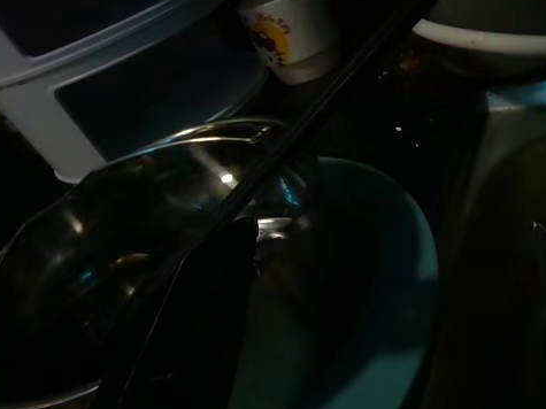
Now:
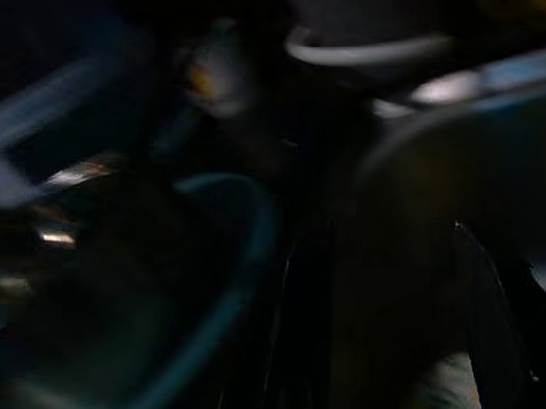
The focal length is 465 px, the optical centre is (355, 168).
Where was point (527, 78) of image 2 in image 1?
out of view
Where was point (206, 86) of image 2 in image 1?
[280, 45]
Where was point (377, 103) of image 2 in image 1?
[493, 98]
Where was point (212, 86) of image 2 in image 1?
[286, 46]
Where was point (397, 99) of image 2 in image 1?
[518, 96]
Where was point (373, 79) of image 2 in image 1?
[494, 69]
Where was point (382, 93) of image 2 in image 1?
[500, 87]
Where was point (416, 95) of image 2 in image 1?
[543, 95]
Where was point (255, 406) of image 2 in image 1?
on the gripper
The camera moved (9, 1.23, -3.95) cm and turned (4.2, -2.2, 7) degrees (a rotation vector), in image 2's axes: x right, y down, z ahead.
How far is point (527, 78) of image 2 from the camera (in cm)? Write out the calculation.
Same point in image 1: out of view, so can't triangulate
Depth: about 32.4 cm
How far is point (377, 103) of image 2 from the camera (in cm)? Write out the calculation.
Same point in image 1: (493, 98)
Lens distortion: small
Without the rotation = (493, 98) rotated by (-4.2, 2.2, -7) degrees = (504, 114)
Parallax in x = 504 - 377 = 127 px
Pixels from centre = 504 - 355 = 149 px
Depth = (focal length * move right - pixels from centre * move ahead) / parallax = (465 * 9 - 149 * (-3.95)) / 127 = (4185 - (-588.55)) / 127 = 4773.55 / 127 = 37.6 cm
